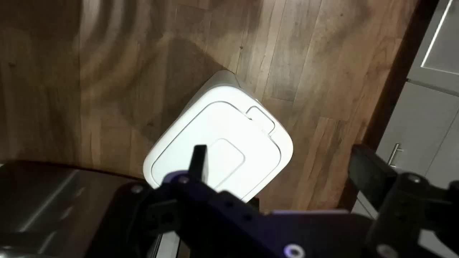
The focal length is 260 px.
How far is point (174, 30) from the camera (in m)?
1.150
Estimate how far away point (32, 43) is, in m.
1.143
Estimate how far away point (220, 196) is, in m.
0.095
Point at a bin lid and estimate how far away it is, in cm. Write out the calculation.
Location: (242, 149)
Edge pixels: (172, 140), (280, 157)
Size in pixels = sqrt((280 - 172)^2 + (157 - 140)^2) = 109 px
Actual size: about 29.8 cm
Distance from the camera = focal length * actual size / size in pixels = 260 * 29.8 / 109 = 71.1 cm
